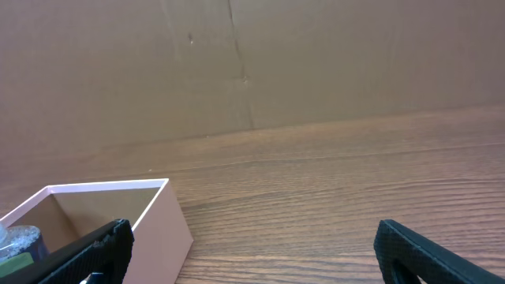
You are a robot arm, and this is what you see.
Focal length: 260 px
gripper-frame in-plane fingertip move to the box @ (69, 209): Left by 25.1 centimeters / down by 16.0 centimeters.
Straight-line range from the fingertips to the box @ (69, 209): 36.2 centimeters.
